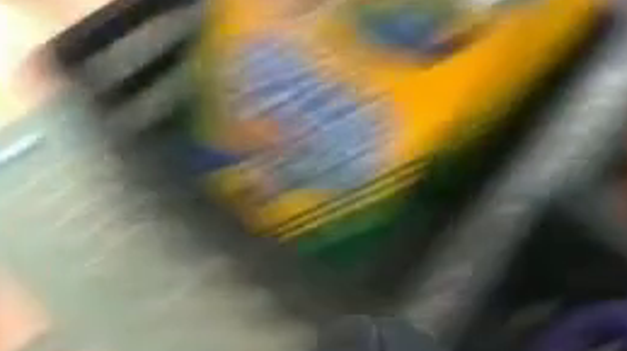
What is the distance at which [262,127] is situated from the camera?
22.2 cm

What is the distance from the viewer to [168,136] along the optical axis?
0.787ft

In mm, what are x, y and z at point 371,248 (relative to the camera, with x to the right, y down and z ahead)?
(17, 22, 235)

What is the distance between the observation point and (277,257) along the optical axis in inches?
9.14

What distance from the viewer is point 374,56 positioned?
0.194 m

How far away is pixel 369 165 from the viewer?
0.681 ft

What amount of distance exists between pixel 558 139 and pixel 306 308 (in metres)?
0.084

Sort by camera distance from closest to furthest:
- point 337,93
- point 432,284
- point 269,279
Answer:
point 432,284
point 337,93
point 269,279

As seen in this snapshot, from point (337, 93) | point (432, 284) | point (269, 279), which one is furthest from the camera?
point (269, 279)

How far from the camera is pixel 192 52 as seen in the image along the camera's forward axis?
22.9 centimetres

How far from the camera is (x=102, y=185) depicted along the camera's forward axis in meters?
0.236

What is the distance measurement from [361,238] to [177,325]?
5.9cm

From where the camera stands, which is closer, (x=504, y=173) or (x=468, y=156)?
(x=504, y=173)

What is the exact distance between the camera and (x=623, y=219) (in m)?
0.201

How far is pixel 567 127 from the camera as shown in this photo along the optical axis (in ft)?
0.713

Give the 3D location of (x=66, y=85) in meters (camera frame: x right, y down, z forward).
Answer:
(-0.062, -0.022, 0.198)

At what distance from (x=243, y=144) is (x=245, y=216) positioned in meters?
0.023

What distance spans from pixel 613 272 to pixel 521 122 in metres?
0.053

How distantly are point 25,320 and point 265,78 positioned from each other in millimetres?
215

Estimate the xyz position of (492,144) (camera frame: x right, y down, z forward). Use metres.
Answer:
(0.053, -0.009, 0.232)

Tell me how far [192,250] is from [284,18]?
0.073 meters

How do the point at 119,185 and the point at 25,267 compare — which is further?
the point at 119,185

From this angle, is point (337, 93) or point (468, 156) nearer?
point (337, 93)
